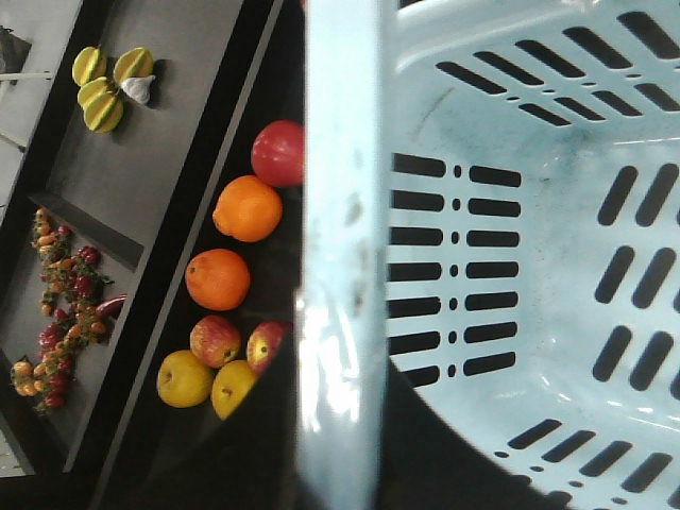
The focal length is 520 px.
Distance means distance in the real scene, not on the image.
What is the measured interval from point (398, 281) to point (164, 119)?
0.88 metres

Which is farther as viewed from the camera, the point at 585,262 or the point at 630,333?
the point at 585,262

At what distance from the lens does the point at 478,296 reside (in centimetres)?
27.9

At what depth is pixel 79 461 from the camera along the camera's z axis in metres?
0.86

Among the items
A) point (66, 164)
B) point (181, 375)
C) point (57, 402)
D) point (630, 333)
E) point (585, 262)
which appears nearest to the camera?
point (630, 333)

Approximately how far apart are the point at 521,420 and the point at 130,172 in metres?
1.00

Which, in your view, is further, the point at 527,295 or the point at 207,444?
the point at 527,295

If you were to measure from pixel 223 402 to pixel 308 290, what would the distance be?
2.083ft

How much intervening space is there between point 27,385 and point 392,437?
4.092 ft

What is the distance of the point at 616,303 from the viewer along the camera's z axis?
0.29m

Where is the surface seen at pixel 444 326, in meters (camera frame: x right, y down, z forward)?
(0.059, 0.048, 0.264)

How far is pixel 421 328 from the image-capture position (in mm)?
272

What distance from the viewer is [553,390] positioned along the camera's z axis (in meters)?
0.29

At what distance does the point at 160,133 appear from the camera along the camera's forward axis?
1.05 metres

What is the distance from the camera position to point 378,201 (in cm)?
7.7

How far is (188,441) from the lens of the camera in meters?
0.79

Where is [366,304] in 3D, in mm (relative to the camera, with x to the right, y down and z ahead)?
(6, 11, 76)

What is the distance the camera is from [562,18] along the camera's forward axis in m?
0.19

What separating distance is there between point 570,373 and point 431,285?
0.09 meters

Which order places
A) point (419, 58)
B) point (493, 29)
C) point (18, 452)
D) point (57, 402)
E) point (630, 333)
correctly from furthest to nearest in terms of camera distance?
point (57, 402)
point (18, 452)
point (630, 333)
point (419, 58)
point (493, 29)

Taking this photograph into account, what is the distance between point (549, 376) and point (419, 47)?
0.636 ft

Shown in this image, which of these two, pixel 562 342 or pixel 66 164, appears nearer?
pixel 562 342

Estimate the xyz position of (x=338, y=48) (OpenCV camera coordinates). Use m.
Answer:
(0.002, -0.028, 0.080)
